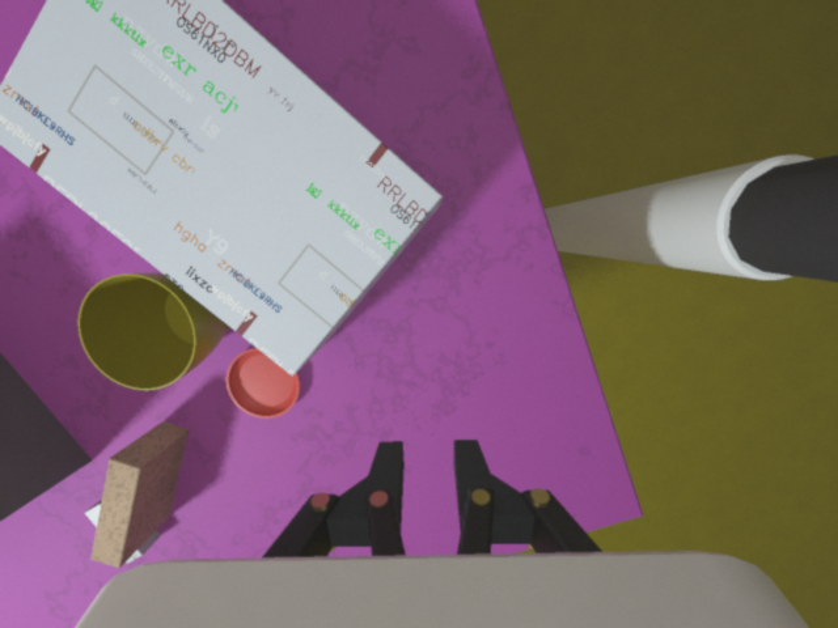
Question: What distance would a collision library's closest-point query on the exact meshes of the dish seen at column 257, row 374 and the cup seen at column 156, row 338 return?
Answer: 1.8 centimetres

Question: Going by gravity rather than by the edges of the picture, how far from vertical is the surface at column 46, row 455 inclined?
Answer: 0°

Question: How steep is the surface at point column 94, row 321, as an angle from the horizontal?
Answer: 87°

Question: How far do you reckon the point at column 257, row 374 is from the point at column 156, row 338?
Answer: 8.5 centimetres

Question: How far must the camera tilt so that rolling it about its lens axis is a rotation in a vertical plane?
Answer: 78°

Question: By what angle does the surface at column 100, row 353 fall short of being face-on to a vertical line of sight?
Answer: 87°

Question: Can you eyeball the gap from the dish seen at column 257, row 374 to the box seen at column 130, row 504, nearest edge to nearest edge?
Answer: 5.9 centimetres

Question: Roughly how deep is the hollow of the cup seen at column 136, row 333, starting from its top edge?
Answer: 7.0 centimetres

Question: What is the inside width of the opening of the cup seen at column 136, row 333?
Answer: 8.0 centimetres

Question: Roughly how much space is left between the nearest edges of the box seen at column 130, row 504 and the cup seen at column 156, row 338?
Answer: 7.0 centimetres

